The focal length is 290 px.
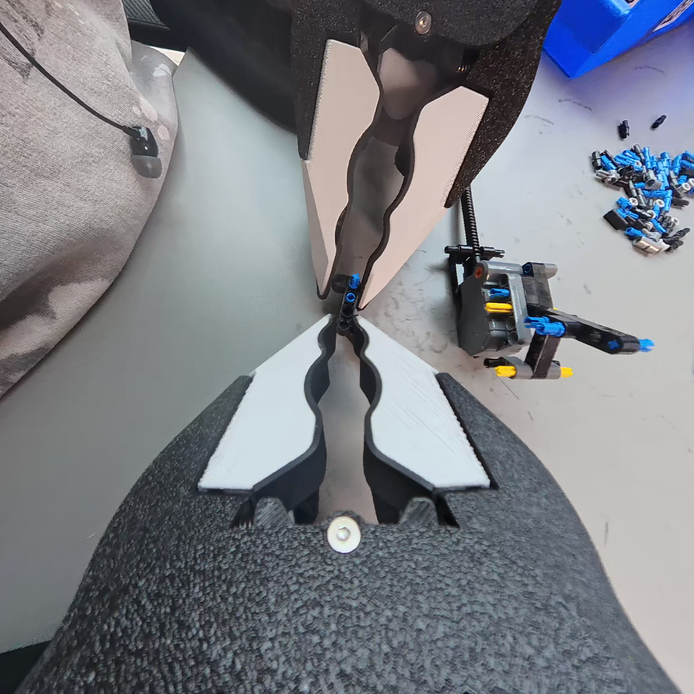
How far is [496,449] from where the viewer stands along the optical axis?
7.2cm

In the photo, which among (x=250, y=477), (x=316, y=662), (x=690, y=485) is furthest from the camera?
(x=690, y=485)

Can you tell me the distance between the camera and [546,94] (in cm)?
25.5

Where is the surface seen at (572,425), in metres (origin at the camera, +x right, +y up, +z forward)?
(0.140, -0.049, 0.181)

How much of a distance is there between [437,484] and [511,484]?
0.64 inches

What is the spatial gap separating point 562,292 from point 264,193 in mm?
214

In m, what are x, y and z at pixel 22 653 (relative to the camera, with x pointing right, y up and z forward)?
(-0.124, -0.117, 0.112)

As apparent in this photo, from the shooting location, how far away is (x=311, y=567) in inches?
1.87

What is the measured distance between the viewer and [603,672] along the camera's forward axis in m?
0.038

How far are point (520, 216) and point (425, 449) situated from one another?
0.219m

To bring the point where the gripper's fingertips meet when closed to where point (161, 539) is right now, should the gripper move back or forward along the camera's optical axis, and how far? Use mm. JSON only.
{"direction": "back", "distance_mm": 98}

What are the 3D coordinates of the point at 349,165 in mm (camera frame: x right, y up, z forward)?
(1, 82, 131)

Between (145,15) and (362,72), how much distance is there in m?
0.247

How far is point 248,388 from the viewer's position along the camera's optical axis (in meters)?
0.090

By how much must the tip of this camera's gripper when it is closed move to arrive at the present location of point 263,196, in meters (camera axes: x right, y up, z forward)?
(-0.053, 0.081, 0.031)

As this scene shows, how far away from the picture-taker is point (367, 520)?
0.494 feet

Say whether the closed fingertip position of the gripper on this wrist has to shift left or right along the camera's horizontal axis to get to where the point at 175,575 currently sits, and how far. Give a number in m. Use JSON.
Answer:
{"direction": "left", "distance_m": 0.027}

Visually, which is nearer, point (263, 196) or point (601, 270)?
point (263, 196)

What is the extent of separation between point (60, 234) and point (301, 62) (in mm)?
121

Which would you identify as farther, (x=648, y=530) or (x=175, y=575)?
(x=648, y=530)

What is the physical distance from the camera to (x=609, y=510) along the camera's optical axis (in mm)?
172

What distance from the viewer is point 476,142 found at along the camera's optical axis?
0.401ft

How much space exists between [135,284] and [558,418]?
0.259 meters

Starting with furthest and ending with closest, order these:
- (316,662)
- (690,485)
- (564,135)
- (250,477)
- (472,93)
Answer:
1. (564,135)
2. (690,485)
3. (472,93)
4. (250,477)
5. (316,662)

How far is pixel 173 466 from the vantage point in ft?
0.220

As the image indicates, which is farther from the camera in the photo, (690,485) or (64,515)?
(690,485)

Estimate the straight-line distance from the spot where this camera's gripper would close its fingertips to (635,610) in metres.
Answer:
0.225
